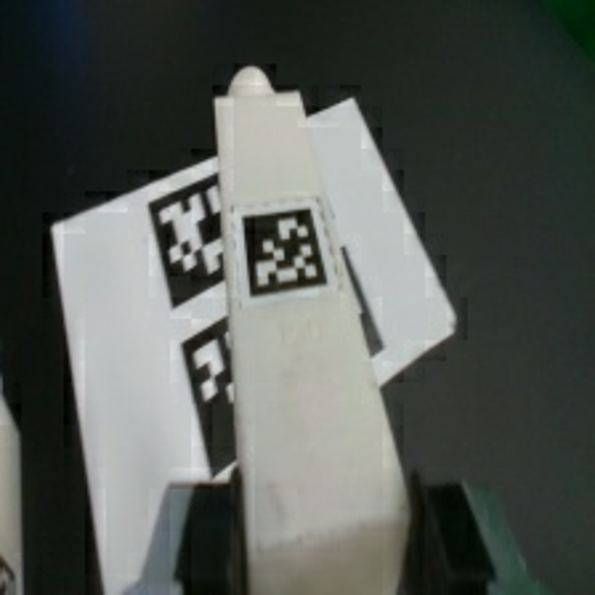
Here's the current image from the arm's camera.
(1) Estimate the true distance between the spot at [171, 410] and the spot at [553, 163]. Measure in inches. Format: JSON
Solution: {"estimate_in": 12.3}
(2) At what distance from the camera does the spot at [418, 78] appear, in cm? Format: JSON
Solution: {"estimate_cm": 35.1}
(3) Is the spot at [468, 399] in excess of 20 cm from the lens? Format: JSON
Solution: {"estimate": true}
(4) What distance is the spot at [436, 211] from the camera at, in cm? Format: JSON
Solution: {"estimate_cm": 29.9}
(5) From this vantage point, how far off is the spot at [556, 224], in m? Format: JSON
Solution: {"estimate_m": 0.314}
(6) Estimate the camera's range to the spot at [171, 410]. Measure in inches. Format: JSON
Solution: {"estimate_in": 8.5}
